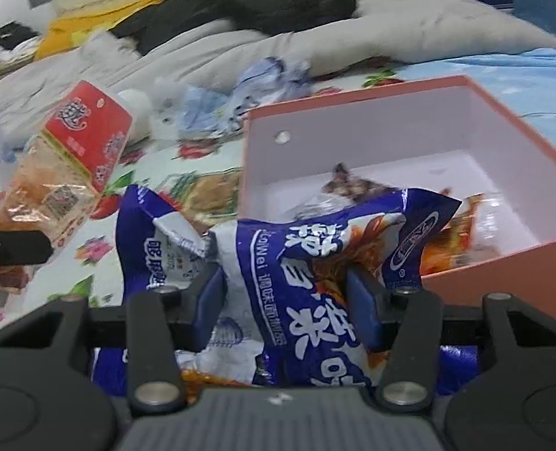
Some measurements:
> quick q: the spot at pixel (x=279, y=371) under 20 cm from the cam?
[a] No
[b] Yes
b
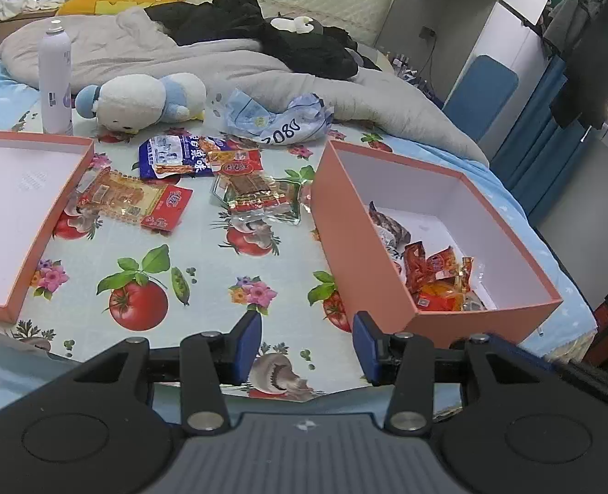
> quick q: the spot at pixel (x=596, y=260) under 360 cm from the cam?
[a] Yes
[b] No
a
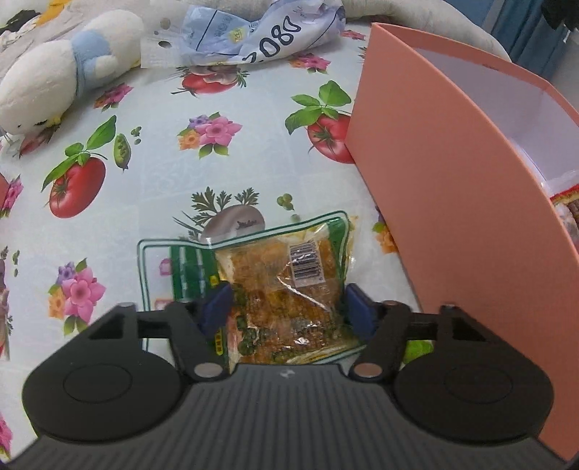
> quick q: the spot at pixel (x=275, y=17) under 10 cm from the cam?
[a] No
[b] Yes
a
